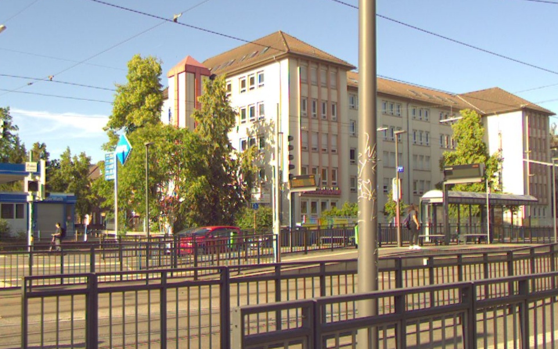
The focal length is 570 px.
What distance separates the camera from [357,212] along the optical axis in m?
3.36

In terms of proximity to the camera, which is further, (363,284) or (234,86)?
(234,86)

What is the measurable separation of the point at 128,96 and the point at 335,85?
2232cm

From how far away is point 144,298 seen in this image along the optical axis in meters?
10.1

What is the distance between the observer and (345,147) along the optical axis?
62233 mm

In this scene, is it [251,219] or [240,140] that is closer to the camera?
[251,219]

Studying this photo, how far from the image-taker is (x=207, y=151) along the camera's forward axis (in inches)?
2042

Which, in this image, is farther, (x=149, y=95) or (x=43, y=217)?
(x=149, y=95)

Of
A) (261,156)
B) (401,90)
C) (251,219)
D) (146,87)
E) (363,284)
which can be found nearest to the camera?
(363,284)

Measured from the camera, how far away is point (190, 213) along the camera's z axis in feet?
174

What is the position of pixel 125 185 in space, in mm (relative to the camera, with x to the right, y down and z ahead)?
(-13961, 900, 50586)

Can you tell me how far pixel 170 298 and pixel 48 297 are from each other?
7.53 ft

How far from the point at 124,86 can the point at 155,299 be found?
186 feet

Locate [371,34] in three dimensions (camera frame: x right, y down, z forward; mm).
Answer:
(518, -772, 3457)

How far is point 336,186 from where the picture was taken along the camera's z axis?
60.4 meters

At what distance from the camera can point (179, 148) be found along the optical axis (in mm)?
45369

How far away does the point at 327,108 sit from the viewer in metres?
60.4

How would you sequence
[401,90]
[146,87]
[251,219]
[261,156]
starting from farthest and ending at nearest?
1. [401,90]
2. [146,87]
3. [261,156]
4. [251,219]

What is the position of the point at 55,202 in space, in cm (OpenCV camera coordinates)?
(-2161, 258, 5292)

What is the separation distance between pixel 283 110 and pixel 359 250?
176ft

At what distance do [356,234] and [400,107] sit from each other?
77.9m

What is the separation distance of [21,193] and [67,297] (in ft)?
148

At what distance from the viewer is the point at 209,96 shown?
52135 mm
